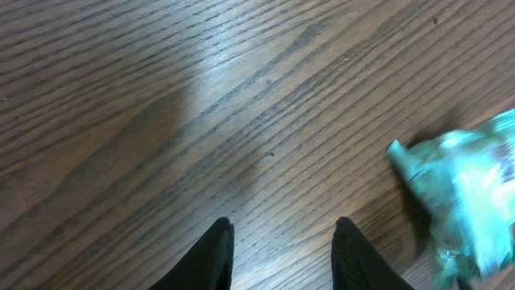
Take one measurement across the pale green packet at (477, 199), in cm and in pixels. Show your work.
True size ≈ 9.4 cm
Opposite edges: (459, 131), (497, 271)
Size in pixels = √((497 - 459)² + (271 - 131)²) = 145 px
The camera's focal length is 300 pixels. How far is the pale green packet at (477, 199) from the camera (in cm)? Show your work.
Distance = focal length · true size / size in pixels = 300 · 9.4 / 145 = 19.4 cm
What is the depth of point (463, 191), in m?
0.180
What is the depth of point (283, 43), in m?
0.168
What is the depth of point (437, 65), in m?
0.207
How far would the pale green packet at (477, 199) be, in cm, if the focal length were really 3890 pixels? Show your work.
Distance = focal length · true size / size in pixels = 3890 · 9.4 / 145 = 252.2 cm
